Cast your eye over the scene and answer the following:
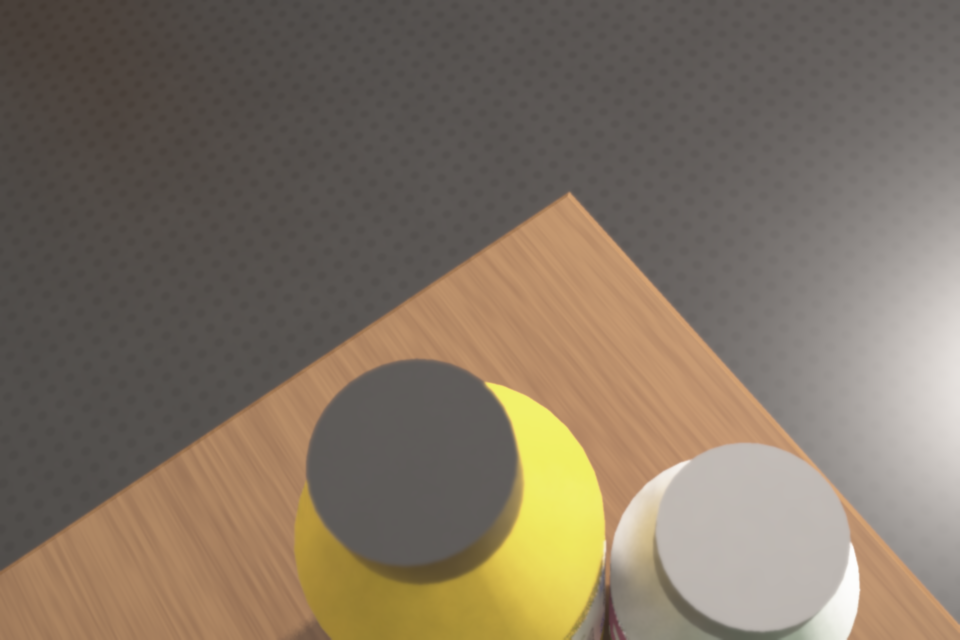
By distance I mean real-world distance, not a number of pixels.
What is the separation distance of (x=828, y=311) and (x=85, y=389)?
0.755 m

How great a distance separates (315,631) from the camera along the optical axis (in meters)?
0.261

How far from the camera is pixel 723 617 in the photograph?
163 millimetres

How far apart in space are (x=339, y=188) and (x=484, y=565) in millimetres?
1041

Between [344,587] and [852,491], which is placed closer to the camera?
[344,587]

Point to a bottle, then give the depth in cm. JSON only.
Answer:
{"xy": [448, 514], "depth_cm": 14.5}

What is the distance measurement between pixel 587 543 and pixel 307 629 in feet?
0.372

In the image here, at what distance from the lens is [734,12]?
1.214m

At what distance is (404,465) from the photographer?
0.486 ft

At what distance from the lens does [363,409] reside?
0.152 m

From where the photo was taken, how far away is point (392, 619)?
0.163 metres

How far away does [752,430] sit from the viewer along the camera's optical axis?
27.1cm

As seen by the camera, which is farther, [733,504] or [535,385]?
[535,385]

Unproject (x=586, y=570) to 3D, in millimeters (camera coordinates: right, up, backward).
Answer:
(17, -41, -174)

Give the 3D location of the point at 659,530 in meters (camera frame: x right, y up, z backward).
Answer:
(0.029, -0.034, -0.170)

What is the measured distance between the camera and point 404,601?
16.0 cm

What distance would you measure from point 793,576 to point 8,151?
125.4 centimetres

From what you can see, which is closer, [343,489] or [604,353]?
[343,489]
